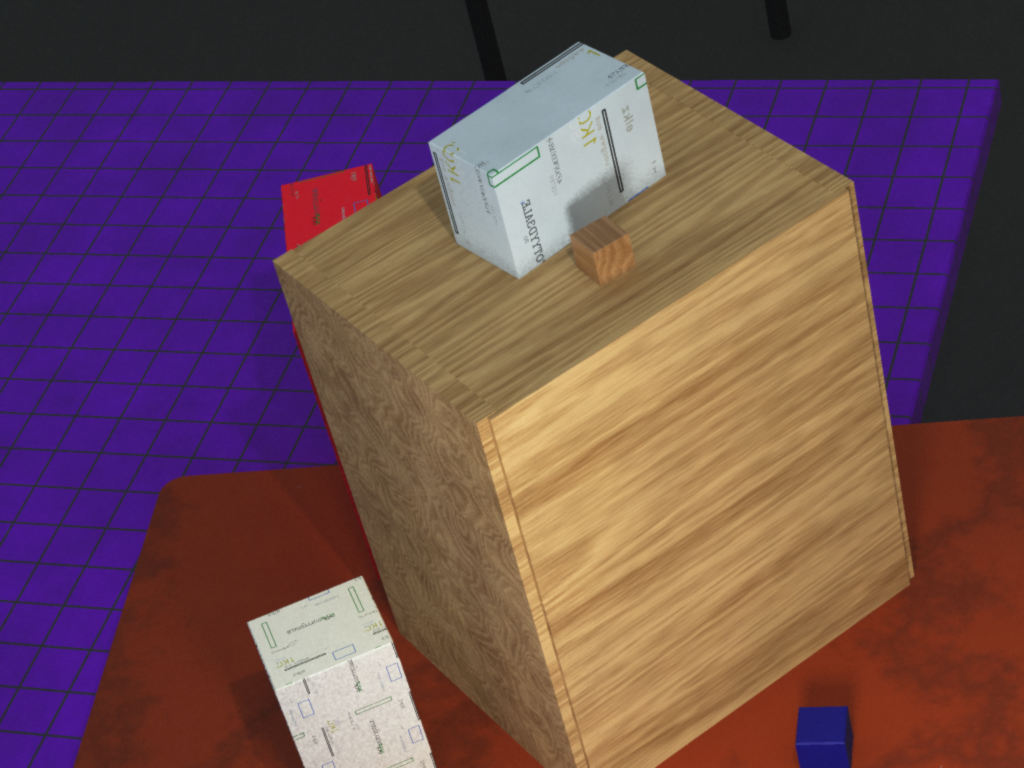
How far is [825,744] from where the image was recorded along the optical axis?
1.596m

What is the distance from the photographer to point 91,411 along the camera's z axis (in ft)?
6.712

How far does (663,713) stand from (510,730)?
0.113 meters

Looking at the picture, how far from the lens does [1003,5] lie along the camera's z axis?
11.039ft

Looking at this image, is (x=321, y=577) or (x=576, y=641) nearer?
(x=576, y=641)

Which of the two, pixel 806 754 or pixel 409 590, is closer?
pixel 806 754

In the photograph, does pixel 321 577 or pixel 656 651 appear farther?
pixel 321 577

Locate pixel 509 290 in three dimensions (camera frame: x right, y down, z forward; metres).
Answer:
(-0.001, -0.054, 1.508)

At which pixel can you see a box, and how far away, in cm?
[548,158], 148.8 cm

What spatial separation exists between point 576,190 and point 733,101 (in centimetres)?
69.4

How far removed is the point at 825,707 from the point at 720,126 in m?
0.365

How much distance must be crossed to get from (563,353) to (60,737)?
0.537 metres

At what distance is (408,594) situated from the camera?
171.8 centimetres

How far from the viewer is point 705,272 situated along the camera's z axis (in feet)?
4.864

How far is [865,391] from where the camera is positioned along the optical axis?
5.263 feet

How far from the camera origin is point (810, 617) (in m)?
1.675

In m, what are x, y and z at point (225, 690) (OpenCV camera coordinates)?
(-0.196, 0.209, 1.781)

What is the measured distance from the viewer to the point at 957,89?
2127mm

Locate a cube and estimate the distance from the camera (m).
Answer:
(602, 250), 1.479 m
